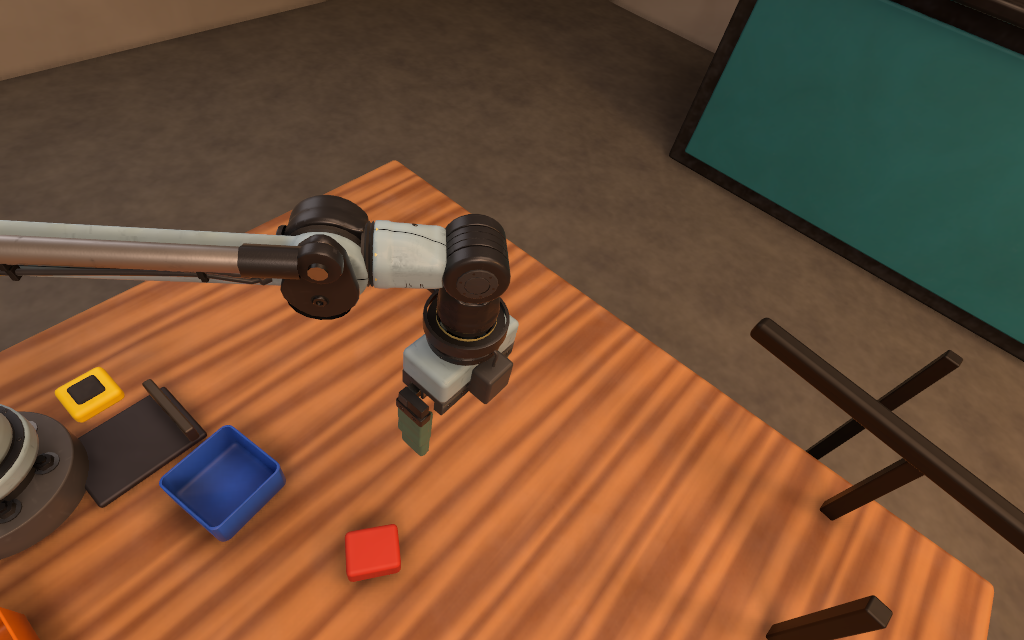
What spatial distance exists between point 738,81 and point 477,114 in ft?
3.99

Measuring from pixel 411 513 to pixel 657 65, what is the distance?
11.253ft

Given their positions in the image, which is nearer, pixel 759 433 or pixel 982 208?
pixel 759 433

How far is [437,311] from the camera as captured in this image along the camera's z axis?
410 millimetres

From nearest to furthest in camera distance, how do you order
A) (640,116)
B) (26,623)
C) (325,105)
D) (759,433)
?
1. (26,623)
2. (759,433)
3. (325,105)
4. (640,116)

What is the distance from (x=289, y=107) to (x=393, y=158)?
58.5 cm

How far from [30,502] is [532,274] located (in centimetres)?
73.0

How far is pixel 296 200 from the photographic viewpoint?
2.08 m

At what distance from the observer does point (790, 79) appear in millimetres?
2146

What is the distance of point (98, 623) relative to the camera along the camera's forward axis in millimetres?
546

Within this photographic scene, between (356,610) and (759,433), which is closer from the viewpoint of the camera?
(356,610)

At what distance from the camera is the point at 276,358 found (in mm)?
767

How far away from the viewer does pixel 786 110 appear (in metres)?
2.22

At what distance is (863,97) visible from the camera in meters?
2.02

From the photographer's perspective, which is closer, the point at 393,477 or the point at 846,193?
the point at 393,477

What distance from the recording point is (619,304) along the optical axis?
2018mm

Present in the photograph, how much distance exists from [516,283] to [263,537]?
54.0 centimetres

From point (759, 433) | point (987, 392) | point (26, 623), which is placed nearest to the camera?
point (26, 623)

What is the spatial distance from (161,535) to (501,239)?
0.55 m

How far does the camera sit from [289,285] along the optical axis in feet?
1.04

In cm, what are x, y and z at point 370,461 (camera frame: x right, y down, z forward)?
(-18.7, 18.7, 69.6)

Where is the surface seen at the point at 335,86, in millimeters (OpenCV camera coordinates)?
(-876, -1159, 2617)

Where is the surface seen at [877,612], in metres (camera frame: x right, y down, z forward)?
(0.348, 0.279, 0.503)
